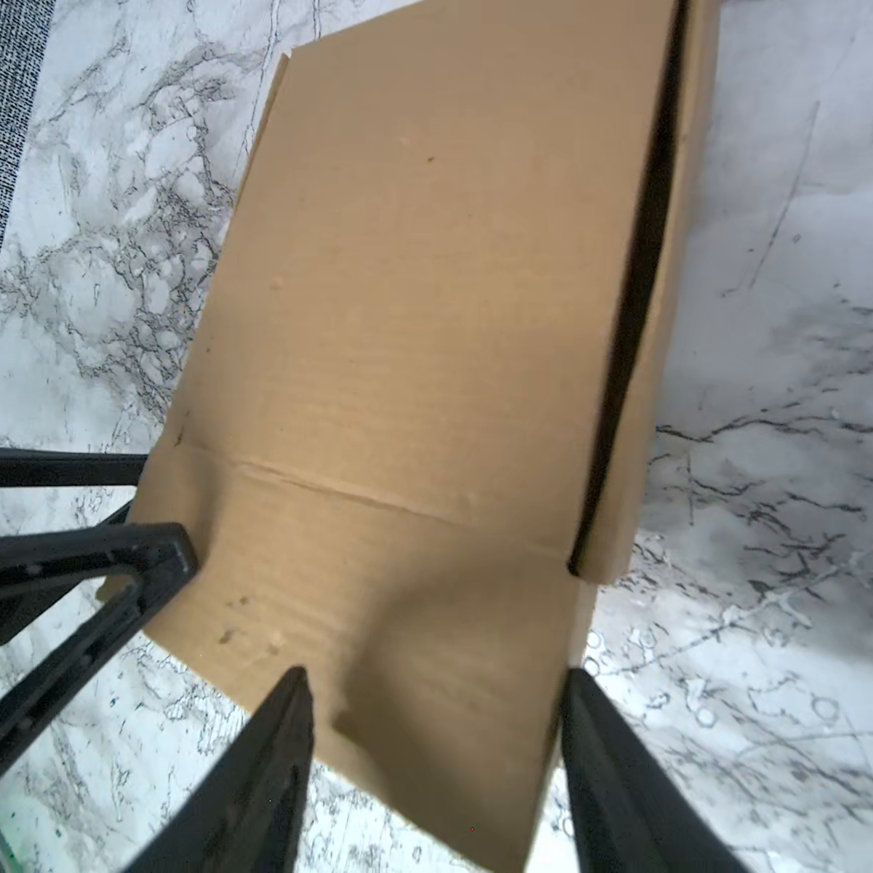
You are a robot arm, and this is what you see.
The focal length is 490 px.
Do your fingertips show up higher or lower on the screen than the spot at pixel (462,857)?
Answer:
higher
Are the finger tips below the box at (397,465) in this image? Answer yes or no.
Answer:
yes
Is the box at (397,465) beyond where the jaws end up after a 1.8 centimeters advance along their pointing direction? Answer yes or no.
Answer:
yes
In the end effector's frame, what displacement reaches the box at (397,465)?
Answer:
0.8 centimeters to the left, then 2.8 centimeters up, then 3.4 centimeters forward
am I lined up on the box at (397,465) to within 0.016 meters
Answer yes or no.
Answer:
no
